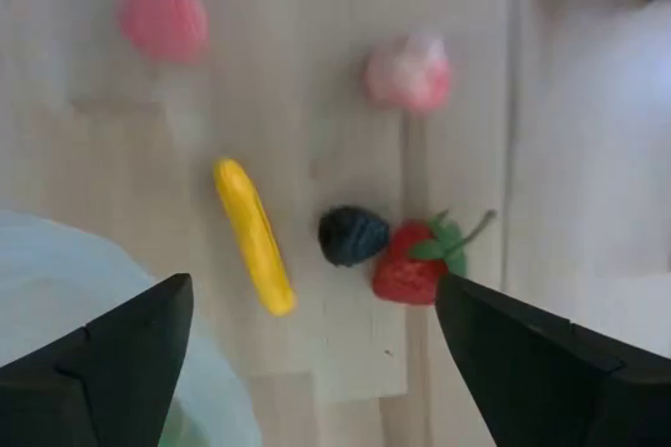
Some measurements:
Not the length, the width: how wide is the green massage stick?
I can't answer that: there isn't a green massage stick in the photo.

Width of the dark berry please.
2.8 cm

Find a strawberry and give the pixel.
(414, 263)

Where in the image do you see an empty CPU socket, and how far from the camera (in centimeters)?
There isn't an empty CPU socket in this view.

Give a pixel on the yellow stick, and its distance along the optical axis in centimeters.
(254, 252), 16.6 cm

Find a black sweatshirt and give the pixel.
I can't tell, because I don't see any black sweatshirt.

